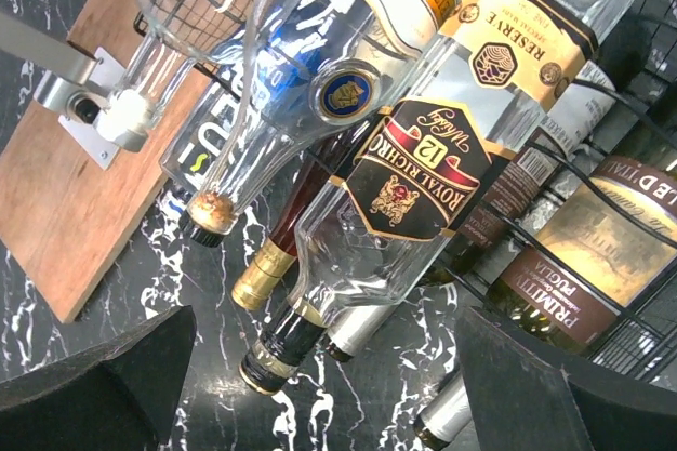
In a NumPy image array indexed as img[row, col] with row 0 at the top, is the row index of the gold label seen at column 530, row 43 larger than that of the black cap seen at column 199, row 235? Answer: No.
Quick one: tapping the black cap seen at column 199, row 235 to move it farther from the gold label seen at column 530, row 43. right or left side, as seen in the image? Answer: Right.
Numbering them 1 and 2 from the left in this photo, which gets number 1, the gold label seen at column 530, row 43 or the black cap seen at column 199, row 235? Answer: The black cap.
